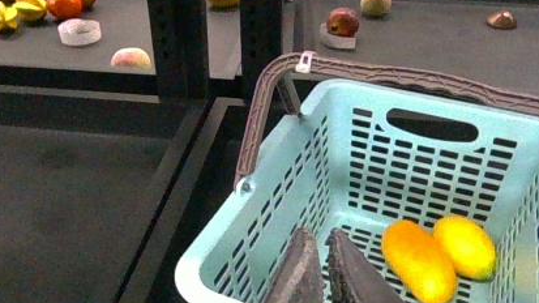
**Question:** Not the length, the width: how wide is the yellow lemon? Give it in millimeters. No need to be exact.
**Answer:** 53

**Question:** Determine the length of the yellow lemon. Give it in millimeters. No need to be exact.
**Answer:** 83

